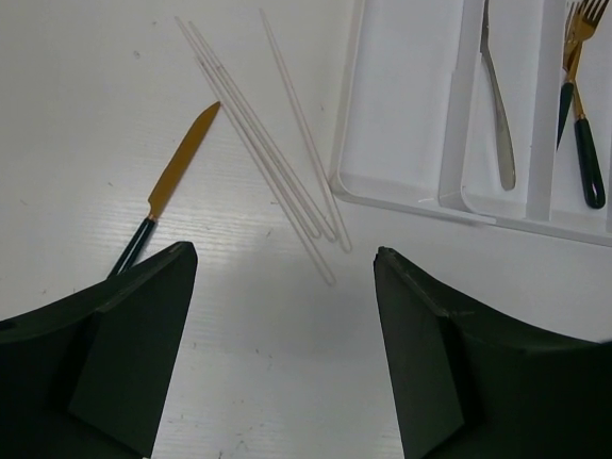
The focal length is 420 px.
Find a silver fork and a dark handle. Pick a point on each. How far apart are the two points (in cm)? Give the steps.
Silver fork: pixel (503, 140), depth ≈ 37.8 cm
Dark handle: pixel (591, 176), depth ≈ 37.5 cm
Gap across the image ≈ 8.5 cm
Depth gap = 37.8 − 37.5 = 0.3 cm
Straight-line distance = √(gap across the image² + depth gap²) = √(8.5² + 0.3²) = 8.5 cm
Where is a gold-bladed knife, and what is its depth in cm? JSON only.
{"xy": [177, 166], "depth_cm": 35.7}
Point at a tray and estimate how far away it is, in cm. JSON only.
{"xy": [413, 150], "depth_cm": 37.5}
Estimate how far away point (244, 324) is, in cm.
34.9
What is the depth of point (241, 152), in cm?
36.4
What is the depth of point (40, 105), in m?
0.35
